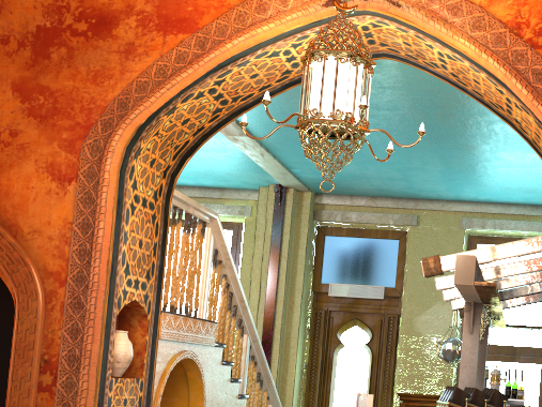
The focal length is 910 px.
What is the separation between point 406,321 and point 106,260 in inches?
311

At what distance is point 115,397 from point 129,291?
2.89 ft

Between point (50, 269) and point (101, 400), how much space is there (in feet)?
3.61

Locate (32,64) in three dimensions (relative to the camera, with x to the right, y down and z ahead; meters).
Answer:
(-1.85, -1.05, 8.10)

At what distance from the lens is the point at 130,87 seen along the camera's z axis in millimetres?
7834

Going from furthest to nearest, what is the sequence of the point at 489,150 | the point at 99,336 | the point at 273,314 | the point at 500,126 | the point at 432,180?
the point at 273,314 > the point at 432,180 > the point at 489,150 > the point at 500,126 > the point at 99,336

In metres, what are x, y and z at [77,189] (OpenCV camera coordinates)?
(-1.49, -0.08, 7.79)

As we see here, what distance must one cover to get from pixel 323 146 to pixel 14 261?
114 inches

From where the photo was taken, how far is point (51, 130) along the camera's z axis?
26.1 ft

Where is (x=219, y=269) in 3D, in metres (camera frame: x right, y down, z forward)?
(-0.56, 0.73, 10.44)

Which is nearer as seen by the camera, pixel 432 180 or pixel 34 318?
pixel 34 318

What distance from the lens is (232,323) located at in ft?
36.0

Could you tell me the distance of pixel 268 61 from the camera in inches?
318

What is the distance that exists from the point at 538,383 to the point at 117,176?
28.7ft

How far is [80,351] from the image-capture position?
7.51 meters

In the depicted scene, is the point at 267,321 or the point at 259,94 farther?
the point at 267,321

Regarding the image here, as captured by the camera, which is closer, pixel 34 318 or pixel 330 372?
pixel 34 318

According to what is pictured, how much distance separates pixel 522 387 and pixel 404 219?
13.3 ft

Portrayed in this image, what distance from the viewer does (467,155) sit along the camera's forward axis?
1183 centimetres

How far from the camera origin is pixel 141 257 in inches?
324

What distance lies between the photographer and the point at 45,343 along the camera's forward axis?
25.0 feet

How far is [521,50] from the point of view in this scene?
7.06 m

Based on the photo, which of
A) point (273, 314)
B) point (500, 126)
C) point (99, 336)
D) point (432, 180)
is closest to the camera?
point (99, 336)
